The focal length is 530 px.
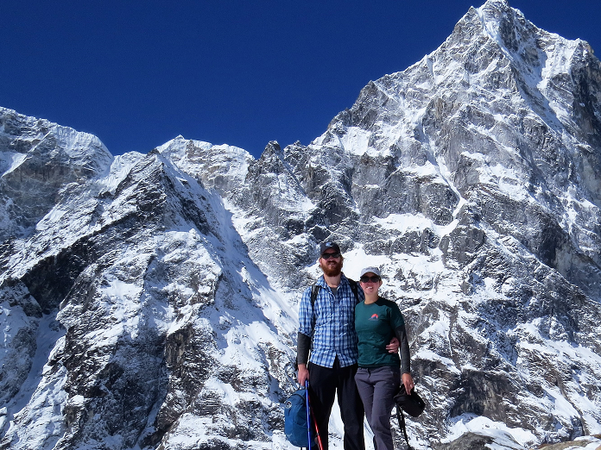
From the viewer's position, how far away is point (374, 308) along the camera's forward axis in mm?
8191

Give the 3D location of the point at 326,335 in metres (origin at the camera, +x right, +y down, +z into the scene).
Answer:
(0.44, 1.85, 8.67)

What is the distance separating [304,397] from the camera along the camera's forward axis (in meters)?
8.68

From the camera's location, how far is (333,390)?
8.67 metres

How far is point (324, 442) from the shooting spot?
894 cm

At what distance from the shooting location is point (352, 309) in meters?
8.76

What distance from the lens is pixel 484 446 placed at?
1420 cm

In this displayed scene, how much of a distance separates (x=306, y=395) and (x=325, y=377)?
0.47m

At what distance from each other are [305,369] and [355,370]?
83 centimetres

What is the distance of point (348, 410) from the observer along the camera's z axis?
836 centimetres

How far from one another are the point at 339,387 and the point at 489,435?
9.23 meters

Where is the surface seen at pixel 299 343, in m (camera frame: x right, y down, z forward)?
(-0.02, 2.03, 8.89)

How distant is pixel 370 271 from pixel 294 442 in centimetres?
322

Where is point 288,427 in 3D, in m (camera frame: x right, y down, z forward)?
(-0.19, 3.40, 8.71)

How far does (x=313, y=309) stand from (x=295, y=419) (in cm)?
183

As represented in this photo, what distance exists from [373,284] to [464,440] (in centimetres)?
920

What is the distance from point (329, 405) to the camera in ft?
28.9

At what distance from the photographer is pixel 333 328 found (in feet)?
28.4
